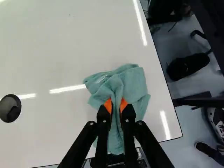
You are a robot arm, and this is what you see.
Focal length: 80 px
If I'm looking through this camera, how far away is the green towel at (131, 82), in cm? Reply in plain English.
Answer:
Somewhere near 19.7 cm.
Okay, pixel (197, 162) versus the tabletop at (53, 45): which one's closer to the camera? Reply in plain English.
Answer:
The tabletop at (53, 45) is nearer.
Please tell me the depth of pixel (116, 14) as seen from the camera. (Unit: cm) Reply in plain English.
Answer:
Its depth is about 29.6 cm.
